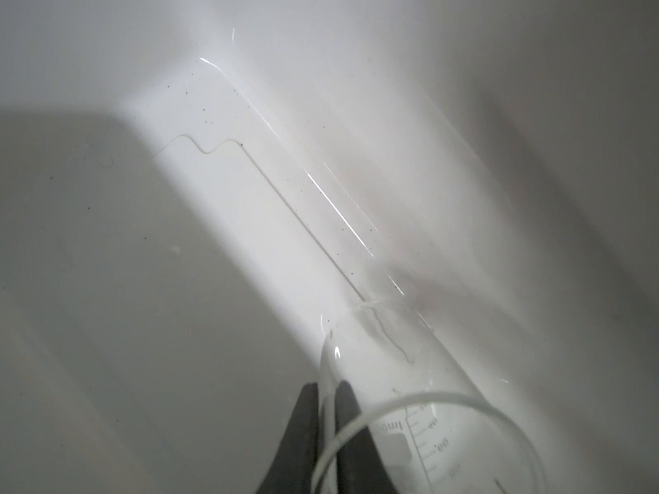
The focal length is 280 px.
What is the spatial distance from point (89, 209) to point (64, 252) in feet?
0.09

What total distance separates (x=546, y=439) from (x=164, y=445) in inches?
8.98

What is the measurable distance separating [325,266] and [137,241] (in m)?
0.11

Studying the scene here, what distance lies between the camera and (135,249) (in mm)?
163

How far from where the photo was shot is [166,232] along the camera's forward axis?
16.4cm

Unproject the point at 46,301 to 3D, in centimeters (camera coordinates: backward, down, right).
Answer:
(-16.0, 3.0, -16.4)

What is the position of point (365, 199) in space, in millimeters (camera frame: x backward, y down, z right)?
(-169, -28, 22)

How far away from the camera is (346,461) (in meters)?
0.06

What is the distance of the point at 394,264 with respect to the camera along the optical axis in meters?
0.17

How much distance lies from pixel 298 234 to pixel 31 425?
7.29 inches

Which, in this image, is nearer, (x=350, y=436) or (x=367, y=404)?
(x=350, y=436)

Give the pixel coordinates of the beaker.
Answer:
(418, 385)

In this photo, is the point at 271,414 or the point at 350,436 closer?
the point at 350,436

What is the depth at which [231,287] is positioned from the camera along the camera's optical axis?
165mm

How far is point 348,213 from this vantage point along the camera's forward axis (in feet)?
0.55

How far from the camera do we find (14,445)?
0.16 meters

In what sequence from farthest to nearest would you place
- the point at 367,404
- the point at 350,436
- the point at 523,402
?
1. the point at 523,402
2. the point at 367,404
3. the point at 350,436

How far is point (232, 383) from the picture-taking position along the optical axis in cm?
16.5
